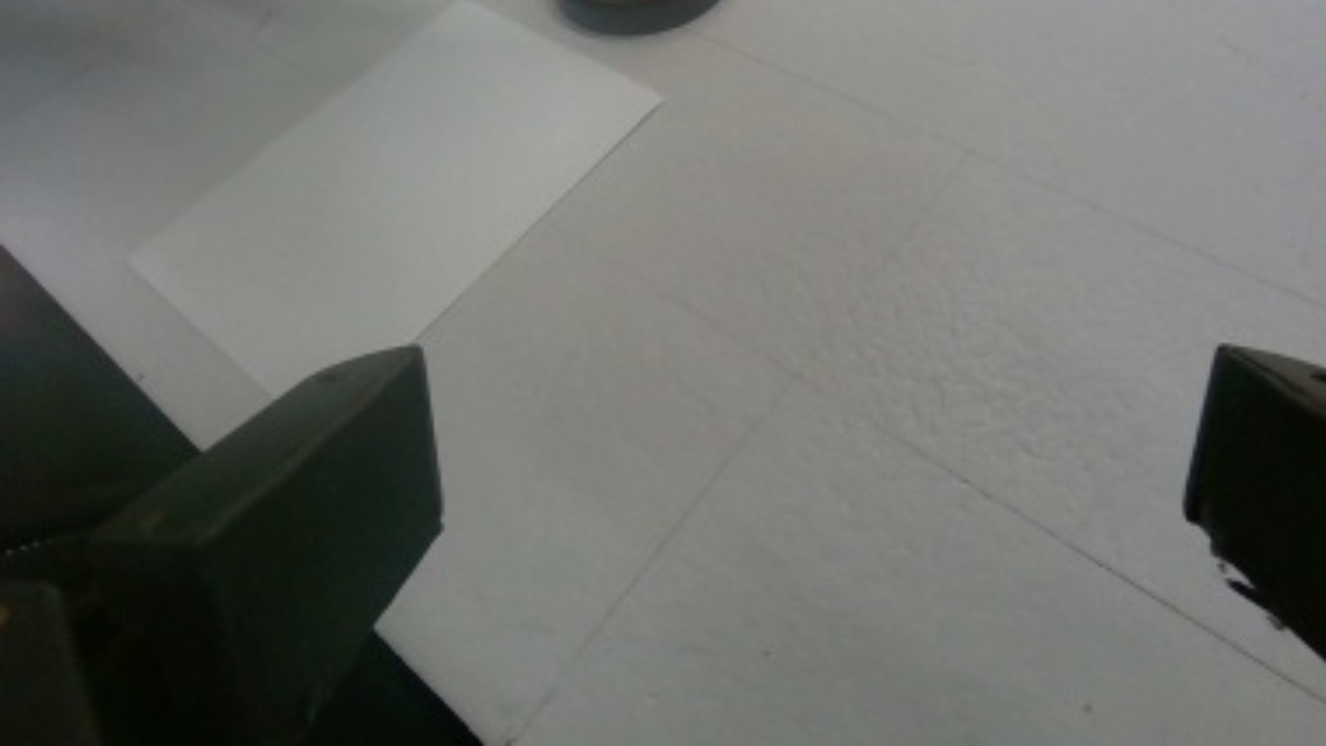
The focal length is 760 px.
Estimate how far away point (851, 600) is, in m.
0.167
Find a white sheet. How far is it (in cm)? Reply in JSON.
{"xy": [327, 250], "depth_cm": 23.3}
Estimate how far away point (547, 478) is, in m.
0.189
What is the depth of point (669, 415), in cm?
19.4
